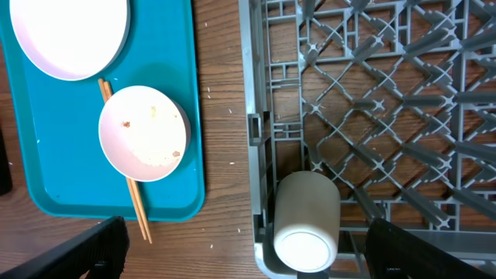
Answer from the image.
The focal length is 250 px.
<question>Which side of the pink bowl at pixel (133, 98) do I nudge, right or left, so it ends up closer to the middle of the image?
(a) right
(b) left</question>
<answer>b</answer>
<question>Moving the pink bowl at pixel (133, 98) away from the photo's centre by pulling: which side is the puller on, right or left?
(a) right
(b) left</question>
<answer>b</answer>
